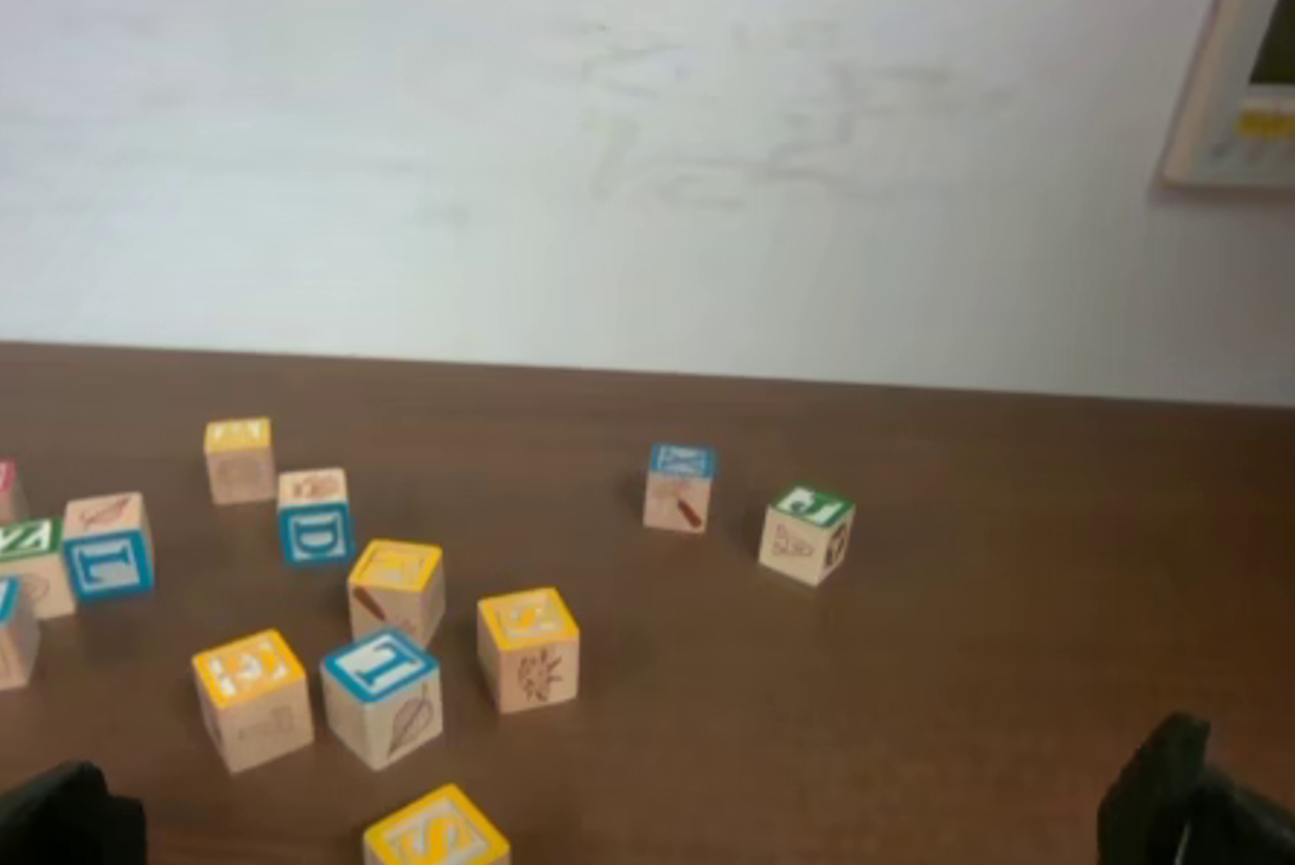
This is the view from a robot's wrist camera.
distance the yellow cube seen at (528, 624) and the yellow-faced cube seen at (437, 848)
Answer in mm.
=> 102 mm
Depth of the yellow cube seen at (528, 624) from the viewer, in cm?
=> 34.6 cm
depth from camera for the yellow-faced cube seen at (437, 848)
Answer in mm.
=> 258 mm
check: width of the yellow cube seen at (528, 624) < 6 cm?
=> yes
